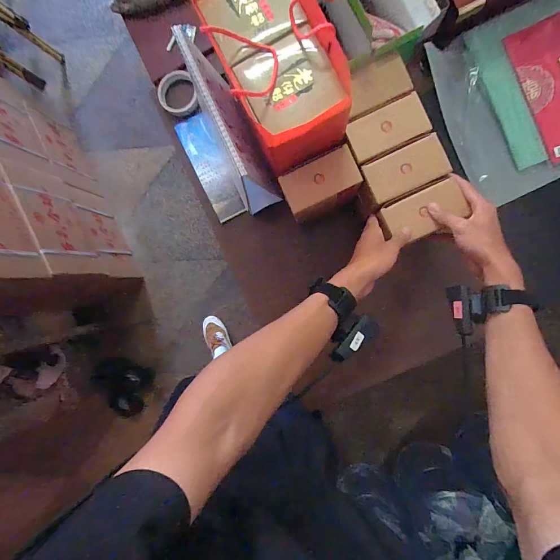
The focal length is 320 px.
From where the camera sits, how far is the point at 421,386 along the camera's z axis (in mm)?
644

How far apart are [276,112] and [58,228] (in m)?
0.970

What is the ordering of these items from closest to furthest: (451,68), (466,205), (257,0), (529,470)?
1. (529,470)
2. (257,0)
3. (466,205)
4. (451,68)

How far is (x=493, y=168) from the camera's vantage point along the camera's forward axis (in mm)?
625

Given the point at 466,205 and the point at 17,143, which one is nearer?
the point at 466,205

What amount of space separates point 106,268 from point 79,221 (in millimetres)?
198

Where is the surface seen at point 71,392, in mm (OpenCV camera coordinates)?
(-894, 484, 1365)

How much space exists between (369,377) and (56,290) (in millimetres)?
1097

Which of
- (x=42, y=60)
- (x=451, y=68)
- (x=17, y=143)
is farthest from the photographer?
(x=42, y=60)

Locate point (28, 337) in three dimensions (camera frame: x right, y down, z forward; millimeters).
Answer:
(-905, 208, 1143)

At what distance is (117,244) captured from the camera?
135.6 centimetres

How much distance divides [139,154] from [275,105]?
3.984 ft

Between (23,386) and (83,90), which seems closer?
(23,386)

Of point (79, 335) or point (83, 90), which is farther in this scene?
point (83, 90)

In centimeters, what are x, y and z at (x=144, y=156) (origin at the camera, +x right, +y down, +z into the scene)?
(-60.2, -55.2, 141.5)

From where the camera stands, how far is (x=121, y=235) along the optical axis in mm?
1393

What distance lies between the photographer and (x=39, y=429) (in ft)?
4.419

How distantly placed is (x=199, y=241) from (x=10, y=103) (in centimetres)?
78.3

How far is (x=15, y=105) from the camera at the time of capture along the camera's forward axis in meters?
1.099

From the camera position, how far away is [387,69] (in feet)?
1.603

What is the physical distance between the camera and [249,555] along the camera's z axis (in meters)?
0.257

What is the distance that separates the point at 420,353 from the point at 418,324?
5.8 centimetres

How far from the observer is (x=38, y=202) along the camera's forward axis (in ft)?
3.373
